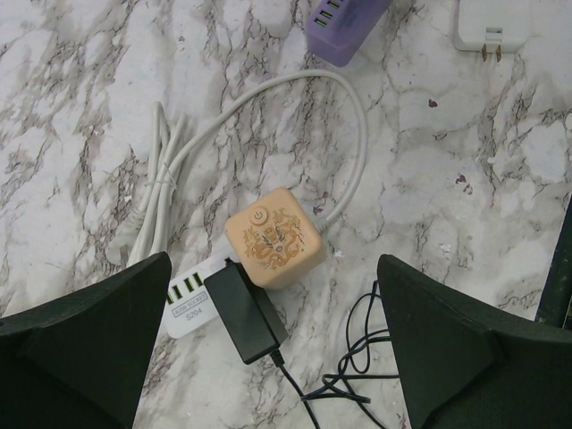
- Which side, right or left, should the arm veer to avoid clipping the white power strip near 189,307?
- Right
- Trading the positions of the purple power strip near 340,24 and the white power strip near 189,307, which of them, the white power strip near 189,307 or the purple power strip near 340,24, moves to the left?
- The purple power strip
- If this image were rotated 180 degrees, which side of the gripper would the purple power strip near 340,24 be on, left or right?
- Left
